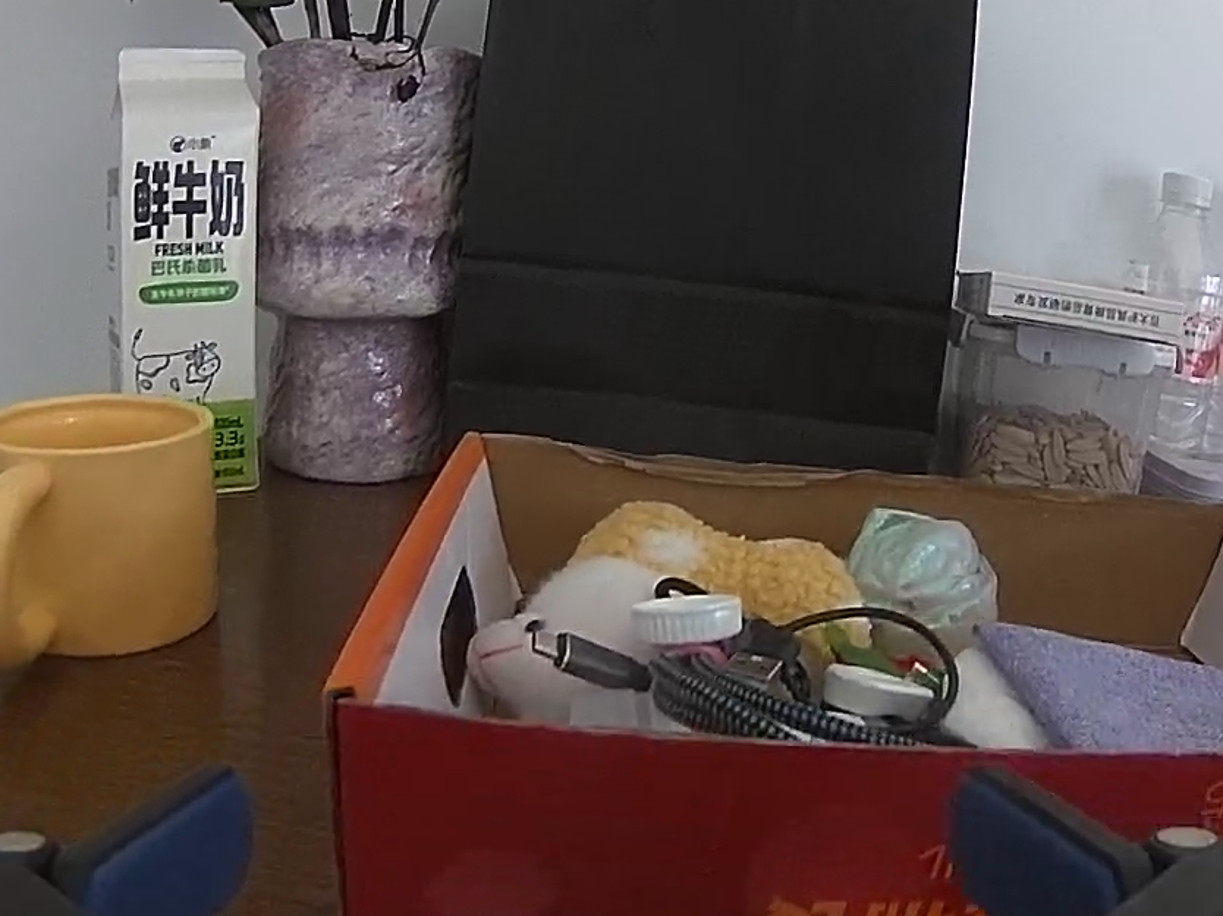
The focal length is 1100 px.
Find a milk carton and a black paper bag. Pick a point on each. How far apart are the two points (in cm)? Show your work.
Milk carton: pixel (181, 217), depth ≈ 50.5 cm
Black paper bag: pixel (719, 151), depth ≈ 53.2 cm
Gap in the image plane ≈ 27.1 cm
Depth gap = 53.2 − 50.5 = 2.7 cm
Total distance = √(gap in the image plane² + depth gap²) = √(27.1² + 2.7²) = 27.2 cm
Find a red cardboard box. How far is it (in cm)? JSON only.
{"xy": [506, 859], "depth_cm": 20.6}
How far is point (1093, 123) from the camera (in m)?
0.603
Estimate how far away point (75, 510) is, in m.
0.338
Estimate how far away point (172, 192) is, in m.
0.499
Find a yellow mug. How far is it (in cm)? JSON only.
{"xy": [82, 548], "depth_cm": 34.3}
